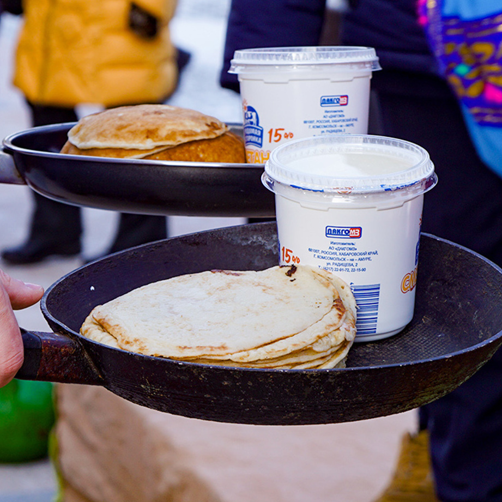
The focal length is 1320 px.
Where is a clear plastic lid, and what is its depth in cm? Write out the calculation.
Pixel: (350, 166)
Opposite edges: (266, 166), (432, 168)
Size in pixels = sqrt((432 - 266)^2 + (168 - 166)^2) = 166 px
Physical size: about 9.6 cm
Depth = focal length * physical size / size in pixels = 1320 * 9.6 / 166 = 76.3 cm
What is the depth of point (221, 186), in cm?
79.6
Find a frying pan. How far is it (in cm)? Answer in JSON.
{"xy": [274, 395], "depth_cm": 65.1}
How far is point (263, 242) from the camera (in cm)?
85.6
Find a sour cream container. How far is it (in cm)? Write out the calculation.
Pixel: (354, 218)
Opposite edges: (319, 137), (403, 327)
Size in pixels = sqrt((403 - 319)^2 + (327 - 137)^2) = 208 px
Physical size: about 11.8 cm
Depth = focal length * physical size / size in pixels = 1320 * 11.8 / 208 = 74.9 cm
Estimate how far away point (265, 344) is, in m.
0.68
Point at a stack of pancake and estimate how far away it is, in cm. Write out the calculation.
Pixel: (235, 318)
Opposite edges: (84, 322), (354, 318)
Size in pixels = sqrt((354 - 84)^2 + (322 - 318)^2) = 270 px
Physical size: about 14.6 cm
Depth = focal length * physical size / size in pixels = 1320 * 14.6 / 270 = 71.4 cm
